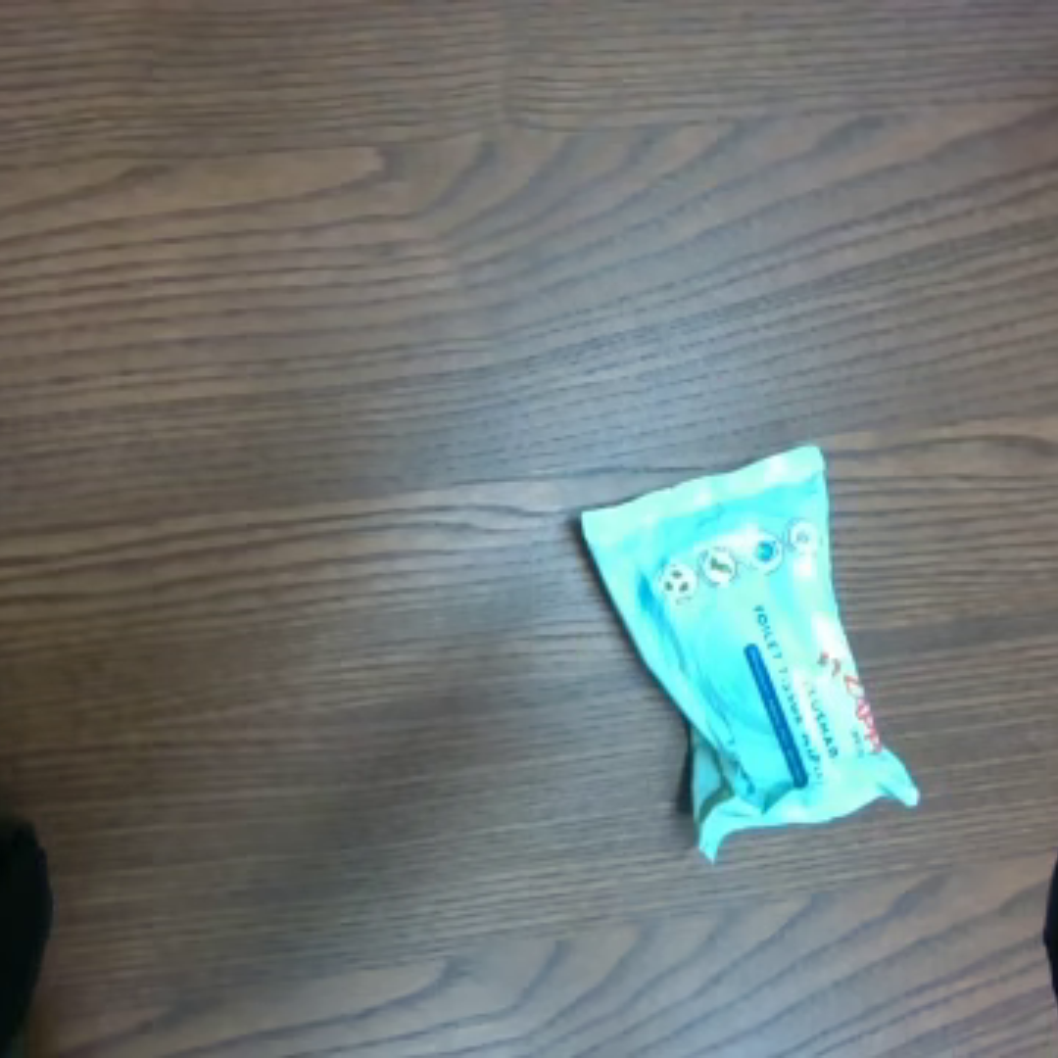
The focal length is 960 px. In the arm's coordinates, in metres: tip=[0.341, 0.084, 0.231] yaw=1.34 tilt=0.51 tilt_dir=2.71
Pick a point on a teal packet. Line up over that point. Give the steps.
Teal packet: pixel (709, 548)
Spot straight below the gripper: (455, 659)
Gap right in the image ~ 0.085 m
Gap up in the image ~ 0.040 m
Image right, in the arm's axes = (cos(yaw), sin(yaw)) = (cos(1.34), sin(1.34)) = (0.229, 0.973)
Image up, in the arm's axes = (-sin(yaw), cos(yaw)) = (-0.973, 0.229)
Move = gap right * image right + gap up * image up = 0.085 * (0.229, 0.973) + 0.040 * (-0.973, 0.229) = (-0.019, 0.092) m
New position = tip + move = (0.341, 0.084) + (-0.019, 0.092) = (0.322, 0.176) m
Length of the move = sqrt((-0.019)**2 + 0.092**2) = 0.094 m
Already lined up (within 0.02 m)? 0.094 >= 0.02, so no
